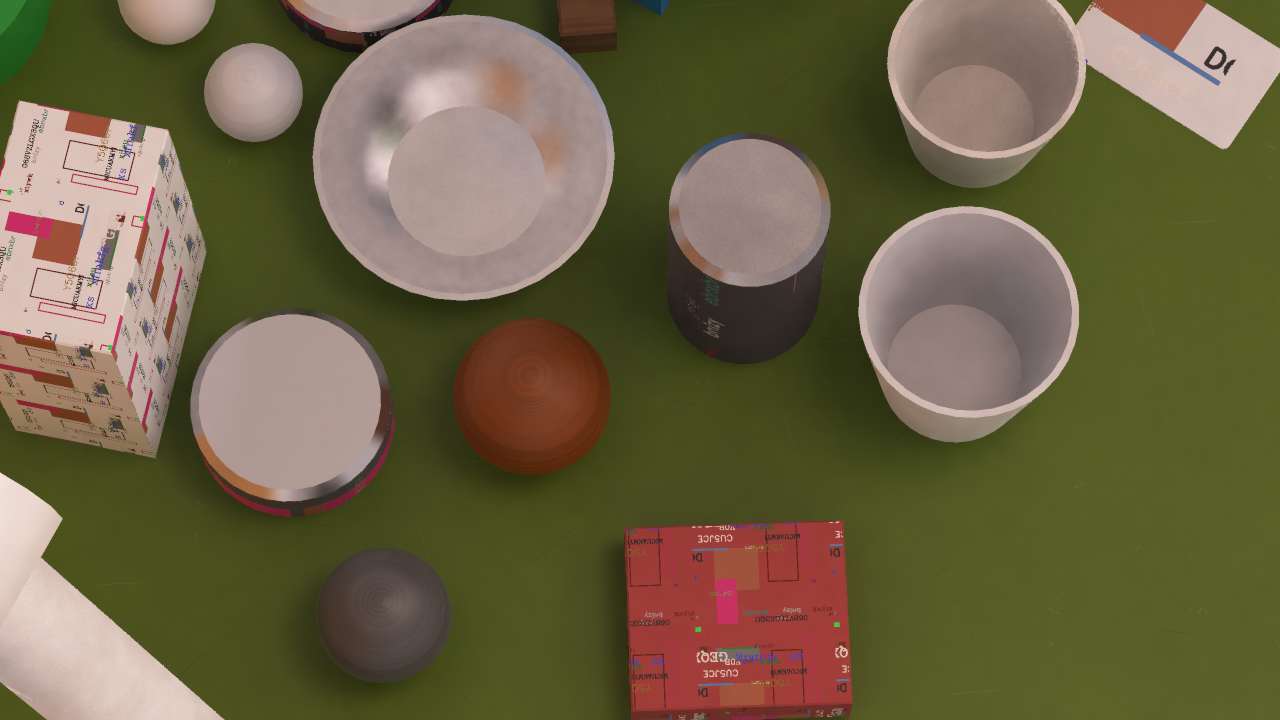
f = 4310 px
**The ball seen at (532, 396) to the spot at (66, 329), how far? Answer in meters. A rough figure will do.**
0.2

**what is distance of the bowl seen at (463, 157) to the camera
Answer in meters. A rough figure will do.**
1.9

**Distance of the box seen at (738, 621) from the lens? Answer in meters. A rough figure will do.**
1.8

**How far back from the lens is the ball seen at (532, 396)? Answer in meters. A rough figure will do.**
1.8

**how far away is the spot at (535, 195) from the camera in this shot
Answer in meters. A rough figure will do.**
1.9

**Say the depth of the cup seen at (984, 83). Answer in meters. A rough figure will do.**
1.9

